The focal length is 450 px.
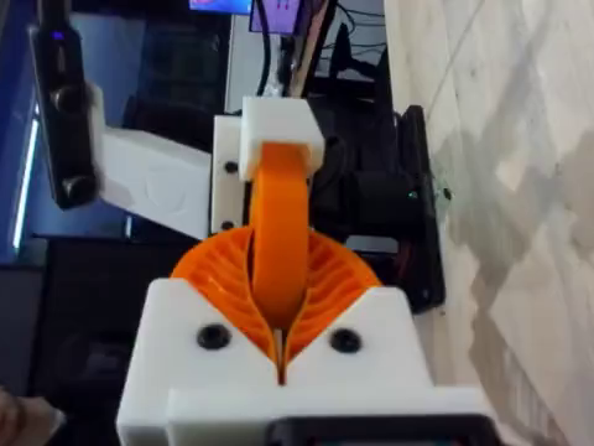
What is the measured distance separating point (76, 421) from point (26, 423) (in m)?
0.099

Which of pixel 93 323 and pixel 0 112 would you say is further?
pixel 0 112

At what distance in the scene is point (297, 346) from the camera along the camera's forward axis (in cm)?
14.5

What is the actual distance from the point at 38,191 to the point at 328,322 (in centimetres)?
254.0

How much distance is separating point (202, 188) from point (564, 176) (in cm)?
21.2

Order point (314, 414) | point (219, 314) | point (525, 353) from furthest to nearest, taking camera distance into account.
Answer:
point (525, 353), point (219, 314), point (314, 414)

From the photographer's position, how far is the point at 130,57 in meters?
2.637

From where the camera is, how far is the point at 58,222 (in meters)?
2.286

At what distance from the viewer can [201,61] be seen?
106.64 inches

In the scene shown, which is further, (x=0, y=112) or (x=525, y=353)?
(x=0, y=112)

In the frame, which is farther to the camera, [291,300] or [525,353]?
[525,353]

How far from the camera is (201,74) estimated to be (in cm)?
269.4

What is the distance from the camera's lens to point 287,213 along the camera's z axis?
0.168 m

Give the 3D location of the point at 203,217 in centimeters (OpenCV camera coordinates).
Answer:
(-6.1, -0.4, 29.3)

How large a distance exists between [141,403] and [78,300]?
1.327 m

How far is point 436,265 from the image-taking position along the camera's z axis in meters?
0.390

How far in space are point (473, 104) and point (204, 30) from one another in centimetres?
270.6

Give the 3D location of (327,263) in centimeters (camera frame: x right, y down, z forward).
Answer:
(1.1, 1.5, 17.0)

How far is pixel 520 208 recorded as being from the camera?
11.87 inches

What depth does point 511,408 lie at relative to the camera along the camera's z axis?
11.86 inches

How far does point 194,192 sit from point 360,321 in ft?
0.567

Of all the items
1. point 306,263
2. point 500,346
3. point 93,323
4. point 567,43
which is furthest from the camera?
point 93,323

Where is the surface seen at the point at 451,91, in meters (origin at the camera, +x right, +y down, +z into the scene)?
(0.134, -0.115, 0.401)
